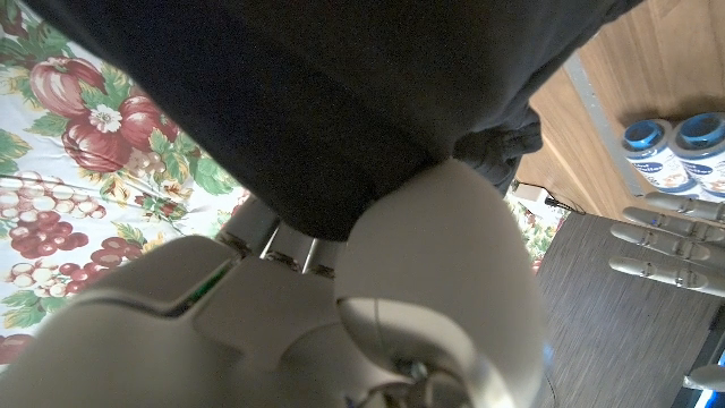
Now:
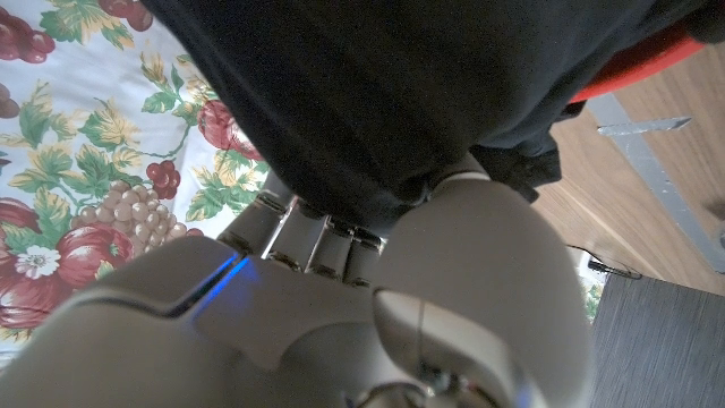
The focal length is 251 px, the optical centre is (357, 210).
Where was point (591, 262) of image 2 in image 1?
[548, 199]
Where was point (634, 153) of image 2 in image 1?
[571, 65]
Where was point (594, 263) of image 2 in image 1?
[549, 199]
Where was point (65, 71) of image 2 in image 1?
out of view
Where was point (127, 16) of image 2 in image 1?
out of view
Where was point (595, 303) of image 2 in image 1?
[548, 240]
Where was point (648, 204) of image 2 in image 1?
[583, 122]
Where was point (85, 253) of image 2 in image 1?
[141, 119]
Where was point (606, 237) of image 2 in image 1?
[561, 173]
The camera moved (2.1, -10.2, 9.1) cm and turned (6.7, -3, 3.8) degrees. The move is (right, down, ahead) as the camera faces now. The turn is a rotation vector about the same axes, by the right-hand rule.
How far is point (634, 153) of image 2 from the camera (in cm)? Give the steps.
In image 1: (571, 65)
Lens distortion: small, but non-square pixels can throw off triangulation
Depth ≈ 23.4 cm
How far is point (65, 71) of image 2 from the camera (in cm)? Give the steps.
In image 1: out of view, so can't triangulate
Depth ≈ 26.9 cm
